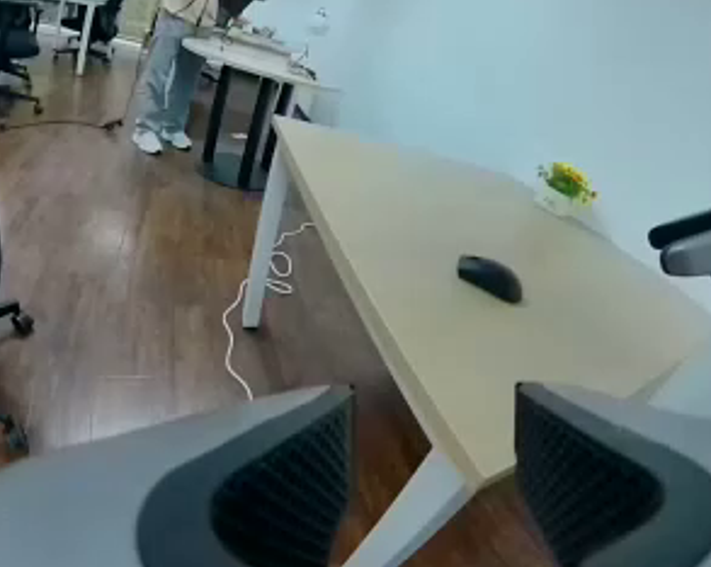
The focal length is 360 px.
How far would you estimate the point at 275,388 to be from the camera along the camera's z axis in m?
1.20

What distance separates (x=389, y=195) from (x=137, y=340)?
959 mm

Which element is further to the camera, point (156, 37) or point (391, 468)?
point (156, 37)

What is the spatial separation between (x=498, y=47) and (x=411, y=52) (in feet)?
2.81

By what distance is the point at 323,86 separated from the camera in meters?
1.89

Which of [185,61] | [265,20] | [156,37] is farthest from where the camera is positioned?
[265,20]

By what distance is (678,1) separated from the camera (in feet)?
2.25

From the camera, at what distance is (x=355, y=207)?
0.63 meters

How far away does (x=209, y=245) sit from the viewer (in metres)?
1.68

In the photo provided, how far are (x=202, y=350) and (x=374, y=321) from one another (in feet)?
3.22

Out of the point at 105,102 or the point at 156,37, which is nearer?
the point at 156,37

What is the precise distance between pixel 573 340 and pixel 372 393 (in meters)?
0.91

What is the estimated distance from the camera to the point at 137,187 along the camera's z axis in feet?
6.07

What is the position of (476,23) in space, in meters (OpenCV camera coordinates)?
(0.607, -1.402, 1.576)

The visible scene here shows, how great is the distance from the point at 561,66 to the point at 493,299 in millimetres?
1274

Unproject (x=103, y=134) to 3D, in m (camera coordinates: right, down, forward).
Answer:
(-1.743, -0.916, 2.192)

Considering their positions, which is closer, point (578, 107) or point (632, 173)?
point (632, 173)

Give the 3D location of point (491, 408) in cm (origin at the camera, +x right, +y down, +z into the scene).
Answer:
(12.3, 12.2, 32.7)

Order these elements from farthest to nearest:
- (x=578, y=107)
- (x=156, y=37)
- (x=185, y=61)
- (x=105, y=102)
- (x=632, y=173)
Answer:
(x=105, y=102)
(x=185, y=61)
(x=156, y=37)
(x=578, y=107)
(x=632, y=173)

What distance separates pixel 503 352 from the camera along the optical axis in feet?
1.33

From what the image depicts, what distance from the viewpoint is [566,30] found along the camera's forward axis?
110.7cm

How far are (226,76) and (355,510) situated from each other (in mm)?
2330

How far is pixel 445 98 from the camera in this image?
1.82 meters
